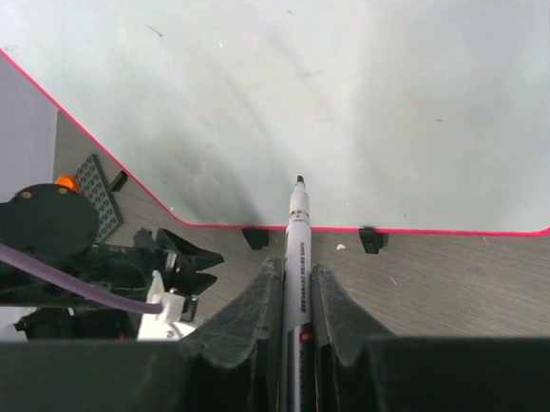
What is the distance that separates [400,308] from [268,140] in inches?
8.23

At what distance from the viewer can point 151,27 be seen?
11.39 inches

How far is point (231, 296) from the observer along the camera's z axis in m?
0.526

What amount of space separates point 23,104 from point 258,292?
0.830 m

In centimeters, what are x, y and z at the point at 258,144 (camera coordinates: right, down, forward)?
(-1.3, -5.0, 34.4)

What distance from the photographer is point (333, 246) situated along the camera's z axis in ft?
1.428

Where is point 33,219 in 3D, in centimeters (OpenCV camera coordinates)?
(-15.5, 0.9, 27.6)

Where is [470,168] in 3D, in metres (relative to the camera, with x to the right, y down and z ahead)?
(0.135, -0.026, 0.273)

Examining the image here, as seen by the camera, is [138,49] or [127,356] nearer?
[127,356]

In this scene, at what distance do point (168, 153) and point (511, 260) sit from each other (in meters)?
0.328

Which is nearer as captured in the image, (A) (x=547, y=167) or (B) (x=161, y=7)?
(A) (x=547, y=167)

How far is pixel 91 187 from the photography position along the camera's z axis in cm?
68.3

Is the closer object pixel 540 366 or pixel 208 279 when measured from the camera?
pixel 540 366

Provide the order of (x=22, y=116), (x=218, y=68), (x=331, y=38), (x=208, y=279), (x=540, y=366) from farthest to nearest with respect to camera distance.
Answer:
(x=22, y=116) > (x=208, y=279) > (x=218, y=68) > (x=331, y=38) > (x=540, y=366)

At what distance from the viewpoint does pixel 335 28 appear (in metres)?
0.234

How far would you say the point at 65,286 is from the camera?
27.6cm

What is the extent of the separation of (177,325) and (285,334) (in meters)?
0.229

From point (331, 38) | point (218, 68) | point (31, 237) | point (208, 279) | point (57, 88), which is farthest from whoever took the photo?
point (208, 279)

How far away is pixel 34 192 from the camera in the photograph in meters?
0.285

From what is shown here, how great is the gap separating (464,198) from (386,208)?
6.8cm

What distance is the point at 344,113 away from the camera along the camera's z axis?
0.281 m

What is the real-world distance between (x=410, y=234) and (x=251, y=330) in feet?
1.087

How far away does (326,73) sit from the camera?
0.261 metres
